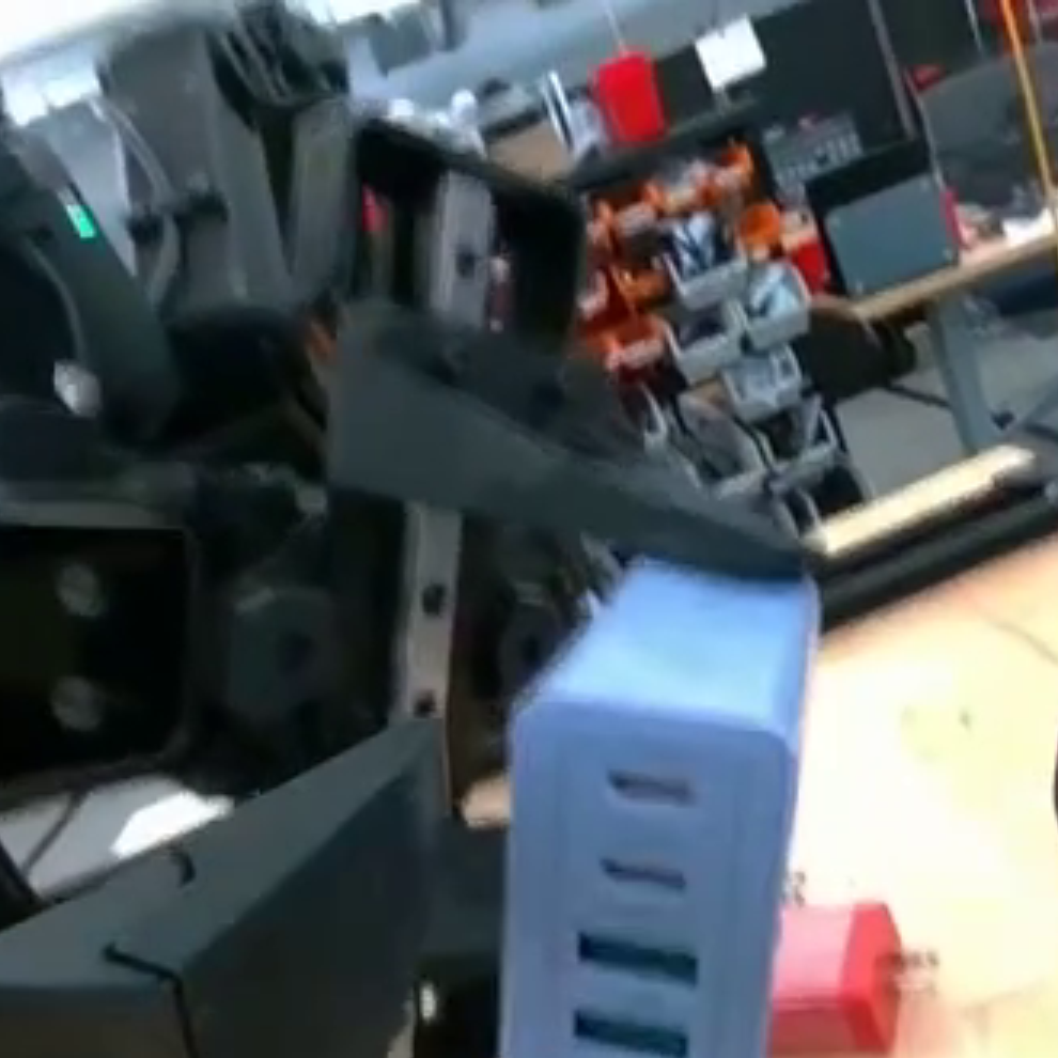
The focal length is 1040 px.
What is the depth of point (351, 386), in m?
0.160
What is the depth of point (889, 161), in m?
2.092
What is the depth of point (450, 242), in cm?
18.1
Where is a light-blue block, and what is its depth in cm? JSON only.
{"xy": [655, 732], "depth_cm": 9.6}
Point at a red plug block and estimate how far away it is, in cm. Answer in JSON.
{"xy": [841, 960], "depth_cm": 34.3}
